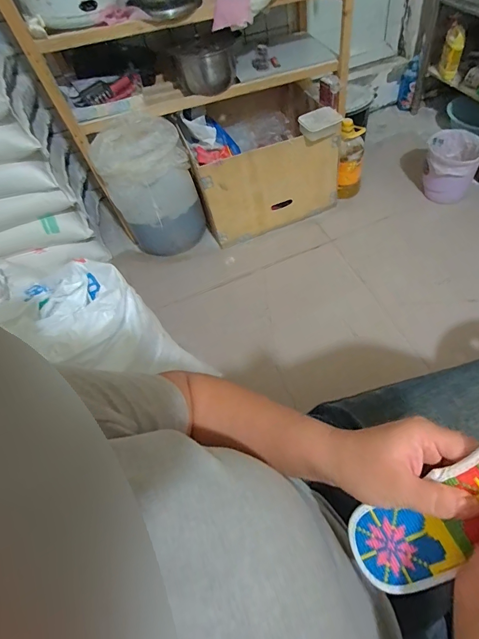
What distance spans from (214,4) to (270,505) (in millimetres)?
1213

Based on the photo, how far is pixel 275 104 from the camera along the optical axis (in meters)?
1.42

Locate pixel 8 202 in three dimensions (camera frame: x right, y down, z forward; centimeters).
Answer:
(-72.3, -39.7, 121.8)

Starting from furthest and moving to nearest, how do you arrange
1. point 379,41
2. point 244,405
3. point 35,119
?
1. point 379,41
2. point 35,119
3. point 244,405

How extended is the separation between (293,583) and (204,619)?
0.05m

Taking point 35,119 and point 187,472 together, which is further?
point 35,119

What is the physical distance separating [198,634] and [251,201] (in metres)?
1.22

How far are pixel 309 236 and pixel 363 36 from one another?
1137 millimetres

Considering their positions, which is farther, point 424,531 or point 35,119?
point 35,119

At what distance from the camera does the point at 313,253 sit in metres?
1.33

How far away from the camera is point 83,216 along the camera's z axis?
135.8cm

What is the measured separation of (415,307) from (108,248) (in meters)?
1.23

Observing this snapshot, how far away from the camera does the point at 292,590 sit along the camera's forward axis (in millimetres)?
240

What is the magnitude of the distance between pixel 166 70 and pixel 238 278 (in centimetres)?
77.1

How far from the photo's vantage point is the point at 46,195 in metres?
1.21

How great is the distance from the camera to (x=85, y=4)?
0.83 m

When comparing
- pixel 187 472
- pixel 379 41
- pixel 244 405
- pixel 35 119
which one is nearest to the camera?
pixel 187 472

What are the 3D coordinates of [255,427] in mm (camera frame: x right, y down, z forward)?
(20, 94, 359)

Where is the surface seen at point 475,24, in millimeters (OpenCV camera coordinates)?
(1045, -1306, 1229)

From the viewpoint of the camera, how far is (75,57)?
1.05 metres

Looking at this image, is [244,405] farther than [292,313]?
No

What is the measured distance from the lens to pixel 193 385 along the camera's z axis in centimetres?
40.9

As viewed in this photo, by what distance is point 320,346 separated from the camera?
1.21m
